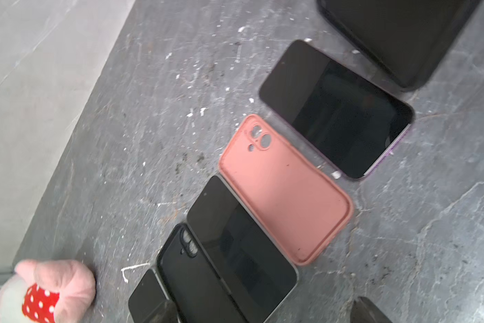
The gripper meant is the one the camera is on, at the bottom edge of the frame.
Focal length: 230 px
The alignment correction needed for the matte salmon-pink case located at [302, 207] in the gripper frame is 3.7 centimetres right and 3.0 centimetres down.
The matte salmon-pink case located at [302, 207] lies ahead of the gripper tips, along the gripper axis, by 12.6 centimetres.
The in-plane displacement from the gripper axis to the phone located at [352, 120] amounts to 8.1 centimetres right and 4.1 centimetres up.
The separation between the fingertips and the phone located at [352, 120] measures 17.6 centimetres.
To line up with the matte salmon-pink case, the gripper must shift right.
